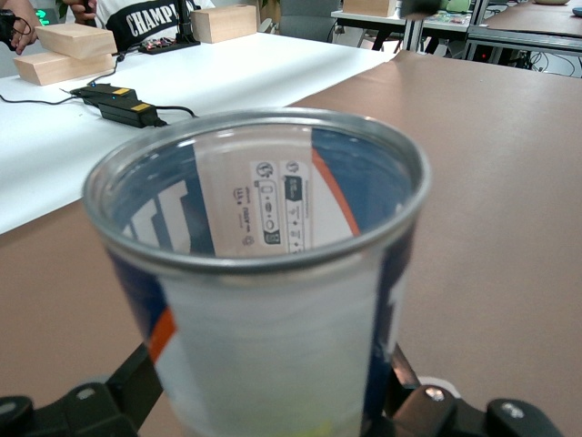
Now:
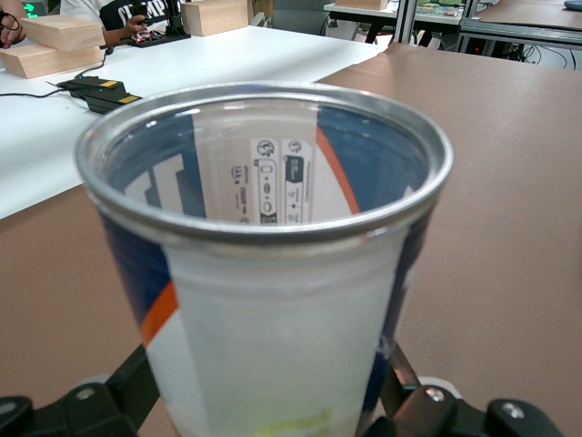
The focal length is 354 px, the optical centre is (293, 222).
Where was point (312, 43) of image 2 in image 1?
[319, 50]
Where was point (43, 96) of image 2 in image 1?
[57, 103]
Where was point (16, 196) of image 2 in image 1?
[33, 203]
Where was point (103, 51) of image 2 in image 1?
[114, 58]
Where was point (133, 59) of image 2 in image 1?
[144, 66]
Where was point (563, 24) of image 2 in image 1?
[571, 31]
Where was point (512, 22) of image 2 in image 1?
[520, 29]
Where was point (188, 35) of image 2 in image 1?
[198, 42]
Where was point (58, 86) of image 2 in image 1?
[71, 94]
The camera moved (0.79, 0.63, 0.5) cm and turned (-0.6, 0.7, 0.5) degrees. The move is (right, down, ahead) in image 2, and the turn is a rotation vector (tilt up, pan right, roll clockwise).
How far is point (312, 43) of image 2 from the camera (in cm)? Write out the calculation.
In image 1: (319, 50)
Lens distortion: small
Corrected for the turn = (319, 50) rotated by (0.6, -0.7, -0.5) degrees = (313, 45)
Shift in y = 45 - 43 = 2 px, too small to triangulate
Depth ~ 106.4 cm
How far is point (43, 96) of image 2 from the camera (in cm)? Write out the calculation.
In image 1: (57, 103)
Lens distortion: small
Corrected for the turn = (57, 103) rotated by (0.6, -0.7, -0.5) degrees = (49, 100)
Shift in x = 49 - 43 = 6 px, too small to triangulate
Depth ~ 69.3 cm
